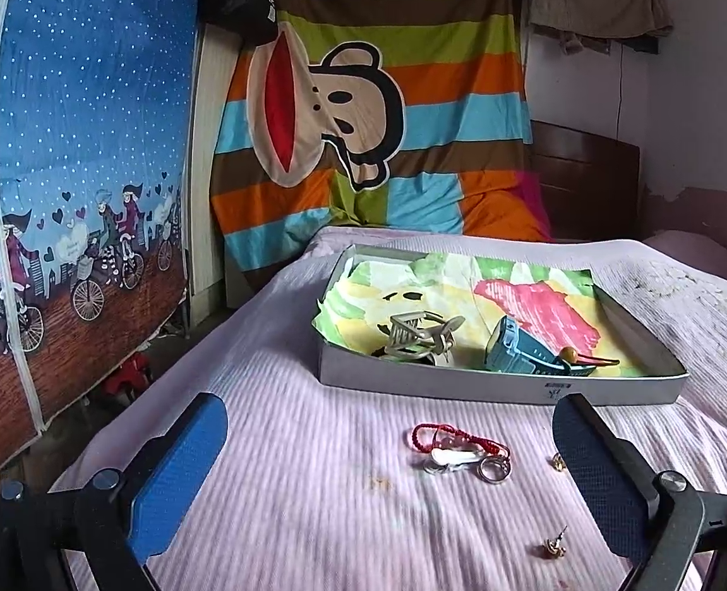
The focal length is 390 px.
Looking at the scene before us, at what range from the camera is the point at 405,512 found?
7.16 inches

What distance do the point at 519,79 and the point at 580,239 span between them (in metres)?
0.80

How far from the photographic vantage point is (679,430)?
0.24 metres

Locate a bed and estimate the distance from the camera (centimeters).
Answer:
[271, 491], 17.5 centimeters

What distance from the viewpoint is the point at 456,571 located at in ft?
0.49

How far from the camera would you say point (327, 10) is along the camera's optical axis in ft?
4.42

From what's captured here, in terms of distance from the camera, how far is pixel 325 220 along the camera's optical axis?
1.31m

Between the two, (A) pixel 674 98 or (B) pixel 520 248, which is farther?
(A) pixel 674 98

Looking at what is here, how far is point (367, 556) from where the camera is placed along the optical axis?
0.15m

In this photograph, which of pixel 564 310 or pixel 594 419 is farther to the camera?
pixel 564 310

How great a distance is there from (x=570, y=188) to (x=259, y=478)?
1.82m

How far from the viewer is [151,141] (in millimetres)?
841

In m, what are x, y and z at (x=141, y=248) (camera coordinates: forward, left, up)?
(0.871, 0.568, 0.115)

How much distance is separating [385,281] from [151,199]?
75.3cm

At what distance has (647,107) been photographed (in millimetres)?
1409

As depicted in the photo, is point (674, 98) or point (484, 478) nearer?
point (484, 478)

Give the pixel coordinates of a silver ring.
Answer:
[483, 473]

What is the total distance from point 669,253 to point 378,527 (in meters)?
1.29

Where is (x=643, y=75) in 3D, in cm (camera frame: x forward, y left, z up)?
(136.6, -142.5, 113.2)
